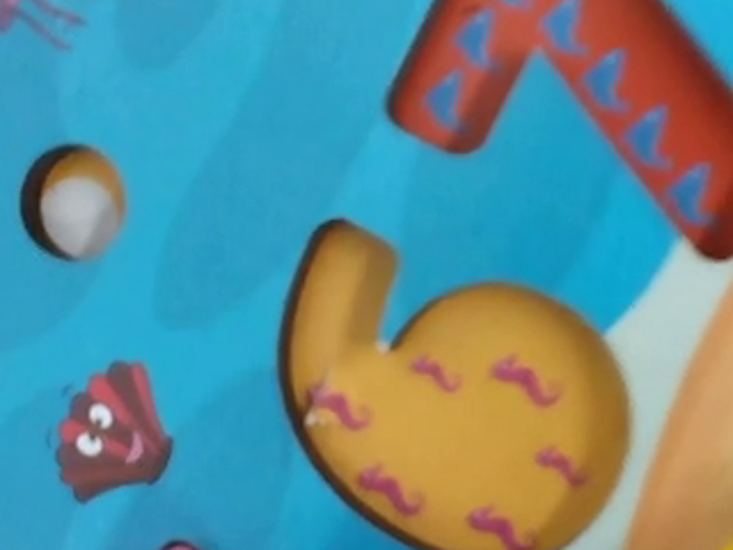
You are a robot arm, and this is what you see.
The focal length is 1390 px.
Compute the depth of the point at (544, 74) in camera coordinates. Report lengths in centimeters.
13.2 cm
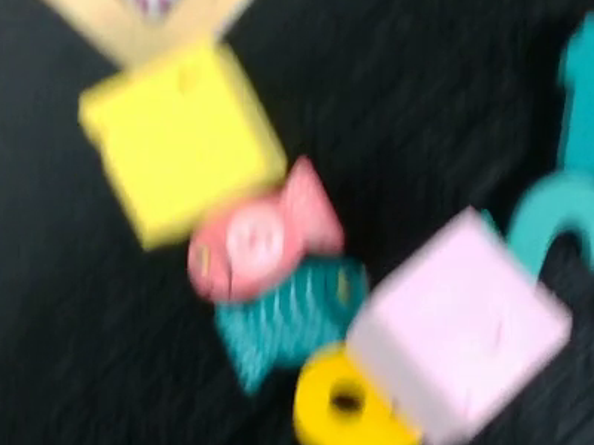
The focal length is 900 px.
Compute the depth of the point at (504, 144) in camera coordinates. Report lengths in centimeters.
25.4 cm
